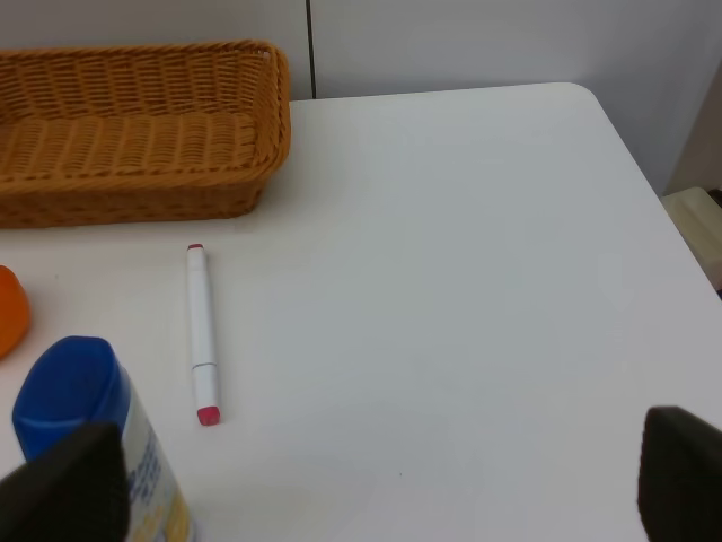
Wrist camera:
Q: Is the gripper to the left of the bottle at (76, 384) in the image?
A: no
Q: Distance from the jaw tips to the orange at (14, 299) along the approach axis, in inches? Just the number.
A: 12.2
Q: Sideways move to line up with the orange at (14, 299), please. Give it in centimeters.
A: left by 21.7
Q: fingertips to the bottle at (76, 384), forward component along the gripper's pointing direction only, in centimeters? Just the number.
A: 12.0
